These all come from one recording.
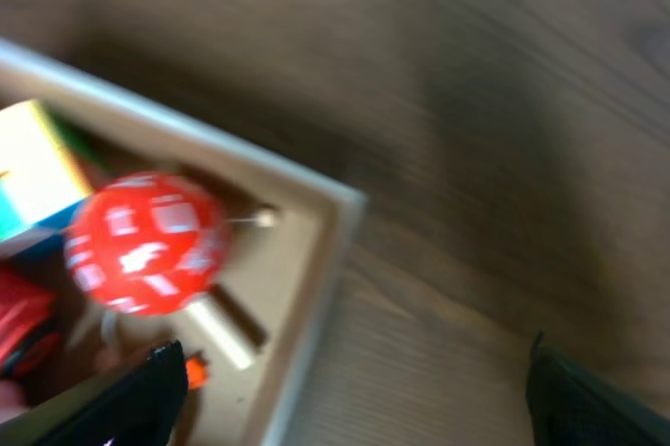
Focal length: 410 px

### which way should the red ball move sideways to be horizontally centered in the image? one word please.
right

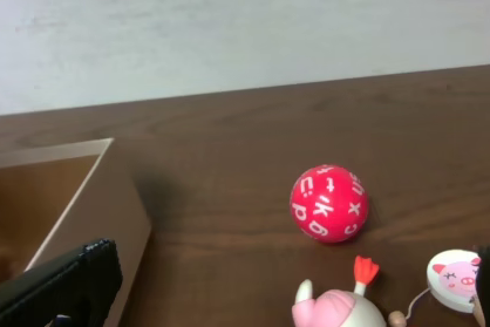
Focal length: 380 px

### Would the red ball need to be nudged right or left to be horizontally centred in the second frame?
left

